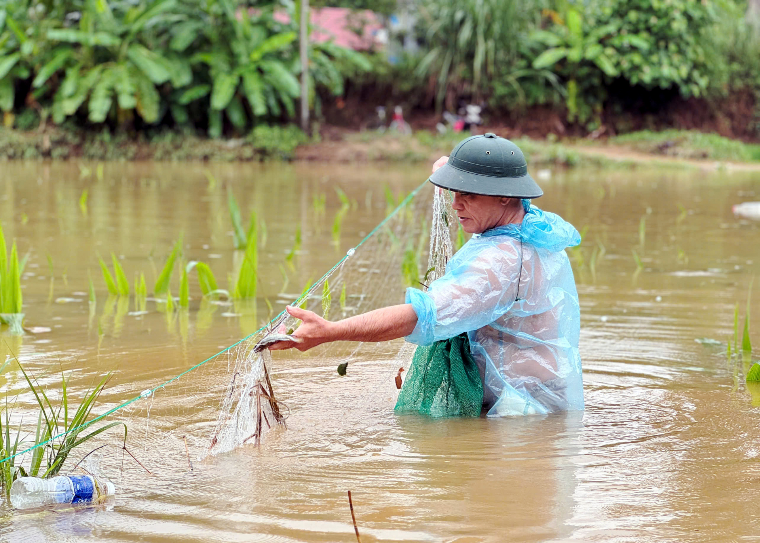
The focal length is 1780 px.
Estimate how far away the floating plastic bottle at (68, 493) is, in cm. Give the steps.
Edge pixels: (9, 493), (114, 489)
Actual size ≈ 28.3 cm
Size in the image = √((114 − 9)² + (493 − 489)²) = 105 px
Distance = focal length × actual size / size in the image = 1780 × 28.3 / 105 = 479.8 cm
